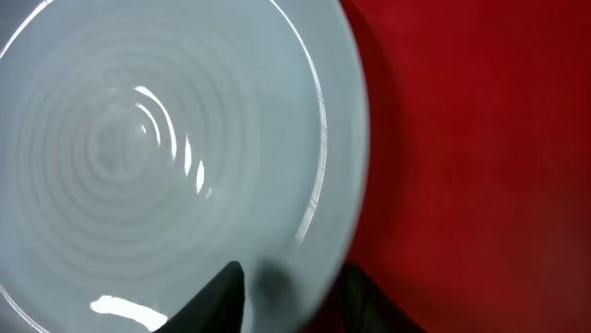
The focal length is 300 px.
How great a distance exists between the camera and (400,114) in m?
0.10

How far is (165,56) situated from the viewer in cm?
12.1

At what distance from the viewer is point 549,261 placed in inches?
3.54

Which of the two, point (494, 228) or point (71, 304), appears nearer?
point (494, 228)

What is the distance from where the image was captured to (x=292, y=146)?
102 mm

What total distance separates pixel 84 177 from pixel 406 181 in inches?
4.94

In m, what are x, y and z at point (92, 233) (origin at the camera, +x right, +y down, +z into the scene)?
(-0.080, 0.027, 0.119)

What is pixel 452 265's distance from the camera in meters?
0.10

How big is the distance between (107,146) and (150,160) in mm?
21

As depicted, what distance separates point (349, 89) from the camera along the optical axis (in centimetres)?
9.0

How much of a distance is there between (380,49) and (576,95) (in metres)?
0.06

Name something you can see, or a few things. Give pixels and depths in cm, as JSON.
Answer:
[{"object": "plate", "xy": [166, 158], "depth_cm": 11.6}]

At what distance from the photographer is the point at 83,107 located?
126 millimetres

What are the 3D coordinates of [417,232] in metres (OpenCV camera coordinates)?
(0.041, 0.022, 0.098)

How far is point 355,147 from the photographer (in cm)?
8.9

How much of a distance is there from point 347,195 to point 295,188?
0.02m
